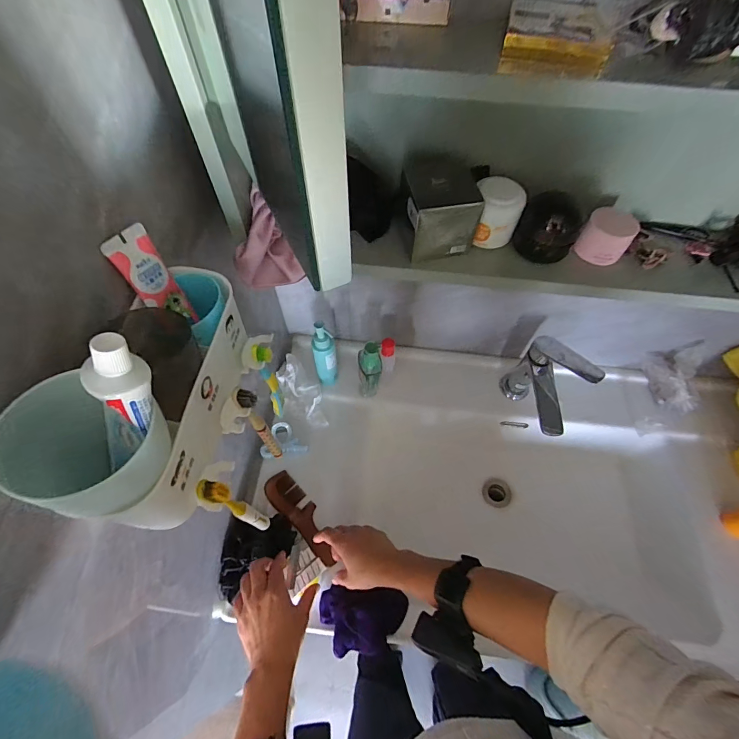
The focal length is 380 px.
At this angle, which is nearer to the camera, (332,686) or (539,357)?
(539,357)

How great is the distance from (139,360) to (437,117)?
0.403 metres

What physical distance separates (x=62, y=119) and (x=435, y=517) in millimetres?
818

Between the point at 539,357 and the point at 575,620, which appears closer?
the point at 575,620

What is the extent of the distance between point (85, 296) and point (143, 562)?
258mm

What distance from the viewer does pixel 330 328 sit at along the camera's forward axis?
0.731 m

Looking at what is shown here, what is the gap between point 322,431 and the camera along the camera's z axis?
679 millimetres

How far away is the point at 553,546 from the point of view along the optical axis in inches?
26.79

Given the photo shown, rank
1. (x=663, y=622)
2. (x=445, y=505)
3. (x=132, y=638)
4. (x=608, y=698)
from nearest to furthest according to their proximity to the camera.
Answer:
(x=608, y=698)
(x=132, y=638)
(x=663, y=622)
(x=445, y=505)

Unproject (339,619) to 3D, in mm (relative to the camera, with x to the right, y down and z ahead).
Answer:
(-39, 332, 500)

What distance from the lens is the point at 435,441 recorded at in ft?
2.690

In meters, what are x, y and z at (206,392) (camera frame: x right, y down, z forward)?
(-0.128, 0.018, 0.295)

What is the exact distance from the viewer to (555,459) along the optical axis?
2.466 feet

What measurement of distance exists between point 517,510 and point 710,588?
28.9cm

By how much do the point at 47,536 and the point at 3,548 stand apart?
28 millimetres

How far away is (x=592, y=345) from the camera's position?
69.3cm

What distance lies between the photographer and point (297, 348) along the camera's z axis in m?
0.770

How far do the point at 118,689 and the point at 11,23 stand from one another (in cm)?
49.4

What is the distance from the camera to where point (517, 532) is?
71.6 centimetres

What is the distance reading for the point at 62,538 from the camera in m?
0.266

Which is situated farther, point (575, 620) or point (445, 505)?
point (445, 505)

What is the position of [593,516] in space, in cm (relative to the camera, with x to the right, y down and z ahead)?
(42.0, 27.5, 70.8)

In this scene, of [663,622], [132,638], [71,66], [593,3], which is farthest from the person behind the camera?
[663,622]
